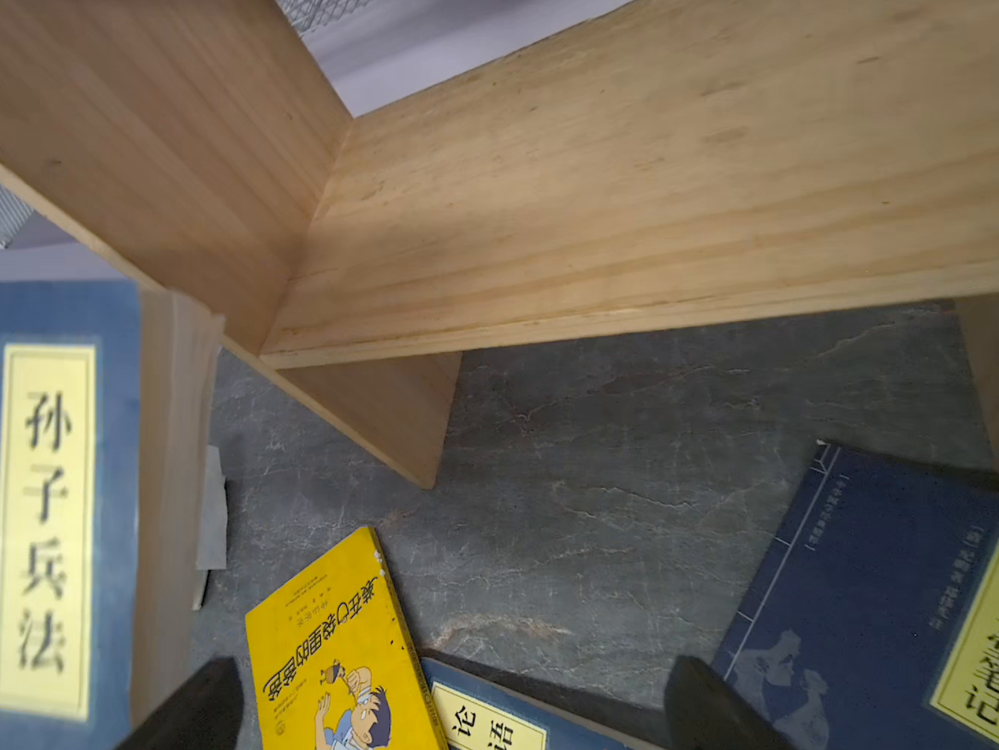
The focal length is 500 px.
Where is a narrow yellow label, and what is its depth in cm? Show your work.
Pixel: (40, 652)
Edges: (38, 713), (52, 345)
Apparent span = sqrt((52 - 38)**2 + (713 - 345)**2) = 368 px
Actual span ~ 9.2 cm
Depth = focal length * actual span / apparent span = 500 * 9.2 / 368 = 12.5 cm
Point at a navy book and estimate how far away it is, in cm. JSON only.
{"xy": [916, 637], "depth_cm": 25.5}
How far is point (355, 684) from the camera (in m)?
0.382
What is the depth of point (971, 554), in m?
0.254
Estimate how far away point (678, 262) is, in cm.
18.8
